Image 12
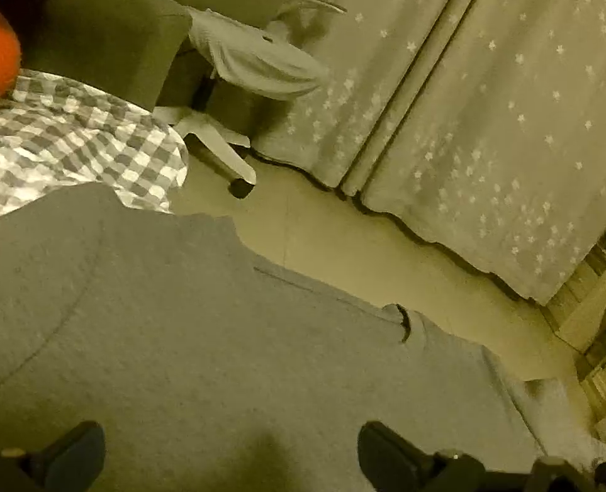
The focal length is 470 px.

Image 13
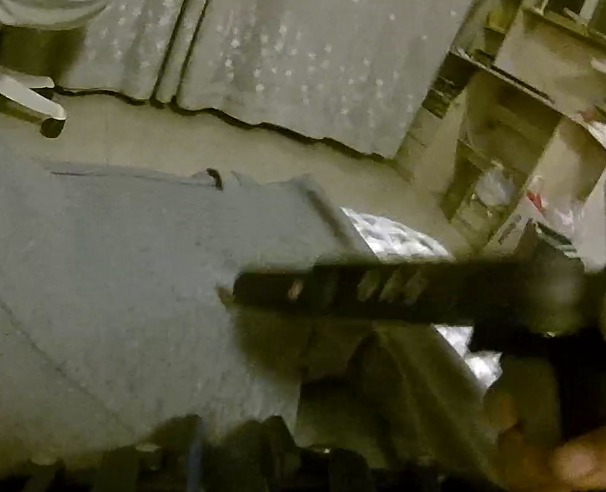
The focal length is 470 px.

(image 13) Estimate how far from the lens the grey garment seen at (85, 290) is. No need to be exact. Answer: Looks like 7 inches.
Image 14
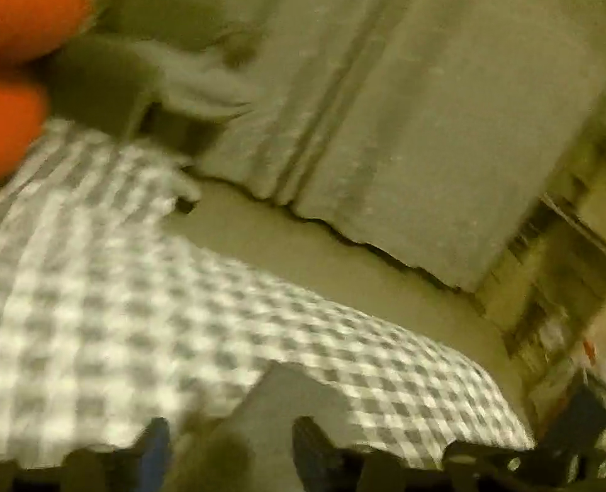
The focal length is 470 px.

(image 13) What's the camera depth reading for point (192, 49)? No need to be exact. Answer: 61 inches.
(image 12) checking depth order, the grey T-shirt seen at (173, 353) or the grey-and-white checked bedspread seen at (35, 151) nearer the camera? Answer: The grey T-shirt is closer to the camera.
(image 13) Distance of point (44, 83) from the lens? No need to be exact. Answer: Depth: 51 inches.
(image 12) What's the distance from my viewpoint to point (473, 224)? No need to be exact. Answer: It's roughly 73 inches from the lens.
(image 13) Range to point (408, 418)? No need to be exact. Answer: 7 inches.
